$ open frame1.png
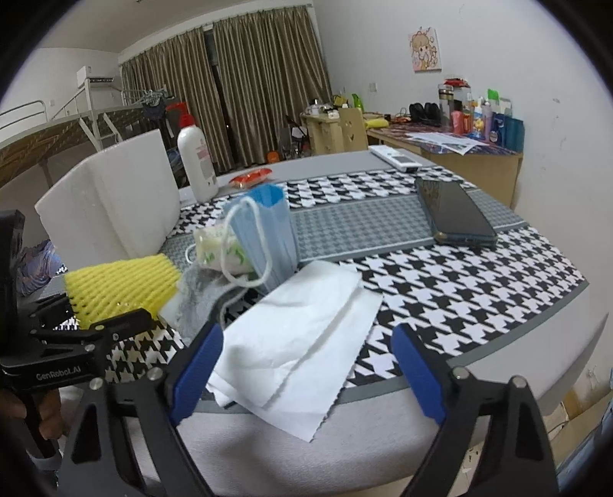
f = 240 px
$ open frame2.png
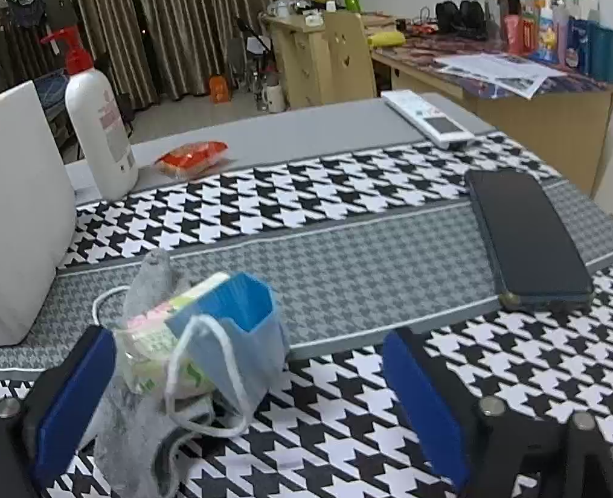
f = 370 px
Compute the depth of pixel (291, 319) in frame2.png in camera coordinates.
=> 0.227 meters
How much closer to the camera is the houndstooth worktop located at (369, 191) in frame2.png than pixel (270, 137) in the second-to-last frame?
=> 3.063 meters
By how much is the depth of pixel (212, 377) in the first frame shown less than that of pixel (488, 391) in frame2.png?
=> 0.052 meters
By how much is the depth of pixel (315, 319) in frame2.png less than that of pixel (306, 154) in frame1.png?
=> 2.525 meters
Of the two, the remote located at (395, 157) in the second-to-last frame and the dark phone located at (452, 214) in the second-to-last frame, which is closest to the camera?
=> the dark phone
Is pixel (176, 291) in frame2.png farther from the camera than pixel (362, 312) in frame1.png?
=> yes
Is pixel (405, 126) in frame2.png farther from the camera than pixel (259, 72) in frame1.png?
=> no
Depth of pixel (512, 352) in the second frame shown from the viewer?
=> 0.188 meters
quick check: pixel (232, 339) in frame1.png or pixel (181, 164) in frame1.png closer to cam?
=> pixel (232, 339) in frame1.png
